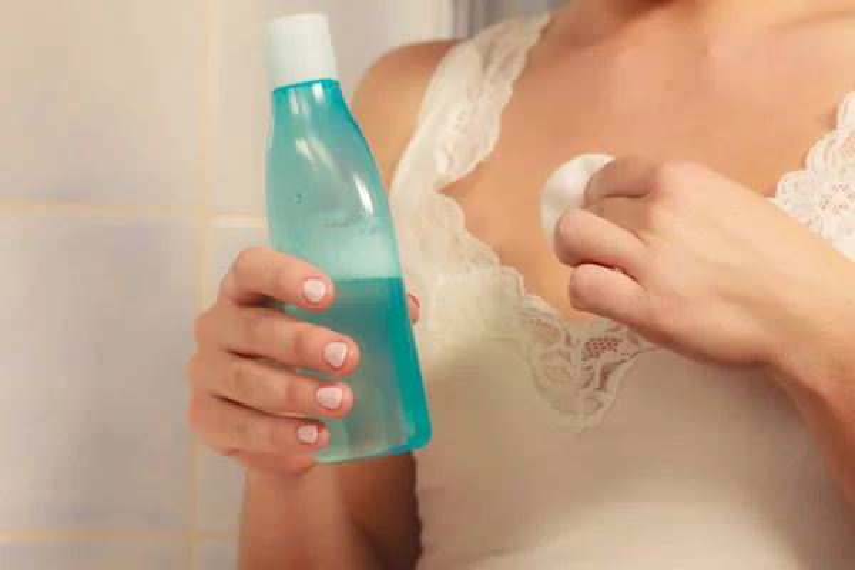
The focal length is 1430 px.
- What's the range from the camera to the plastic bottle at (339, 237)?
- 50.8 centimetres
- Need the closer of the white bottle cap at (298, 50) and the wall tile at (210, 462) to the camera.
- the white bottle cap
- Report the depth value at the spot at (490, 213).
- 63.6 centimetres
